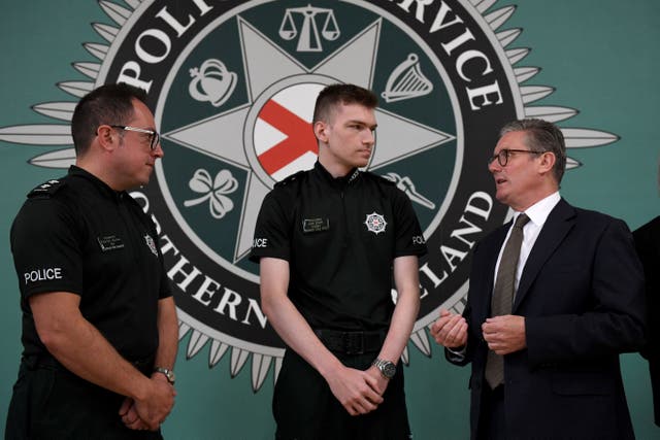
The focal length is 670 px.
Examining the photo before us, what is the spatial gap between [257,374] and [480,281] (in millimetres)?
1388

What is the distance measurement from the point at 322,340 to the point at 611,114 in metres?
1.95

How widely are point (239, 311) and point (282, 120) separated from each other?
3.17ft

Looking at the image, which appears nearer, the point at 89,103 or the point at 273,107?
the point at 89,103

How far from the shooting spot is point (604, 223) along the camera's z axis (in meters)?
2.06

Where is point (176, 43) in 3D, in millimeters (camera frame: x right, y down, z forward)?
(-764, -880, 3357)

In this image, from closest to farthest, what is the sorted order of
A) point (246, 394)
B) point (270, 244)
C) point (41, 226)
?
1. point (41, 226)
2. point (270, 244)
3. point (246, 394)

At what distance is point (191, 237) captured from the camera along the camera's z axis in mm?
3303

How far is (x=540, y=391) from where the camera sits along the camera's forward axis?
1957 mm

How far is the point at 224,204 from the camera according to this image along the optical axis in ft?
10.9

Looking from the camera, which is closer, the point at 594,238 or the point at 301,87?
the point at 594,238

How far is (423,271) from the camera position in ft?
10.8

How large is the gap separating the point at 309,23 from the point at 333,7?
0.47ft

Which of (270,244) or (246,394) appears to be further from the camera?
(246,394)

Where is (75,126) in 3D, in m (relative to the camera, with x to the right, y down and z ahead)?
(-0.78, -0.29, 2.06)

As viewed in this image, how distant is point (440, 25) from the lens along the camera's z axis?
3.35 m

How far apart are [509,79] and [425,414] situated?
5.52 ft

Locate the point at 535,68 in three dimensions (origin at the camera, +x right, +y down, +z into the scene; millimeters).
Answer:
(1014, -747, 3318)

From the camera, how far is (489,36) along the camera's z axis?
334cm

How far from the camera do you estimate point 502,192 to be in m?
2.33

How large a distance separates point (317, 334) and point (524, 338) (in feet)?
2.37

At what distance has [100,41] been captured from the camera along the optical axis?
11.1 feet

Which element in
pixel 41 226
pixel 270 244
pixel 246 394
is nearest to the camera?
pixel 41 226
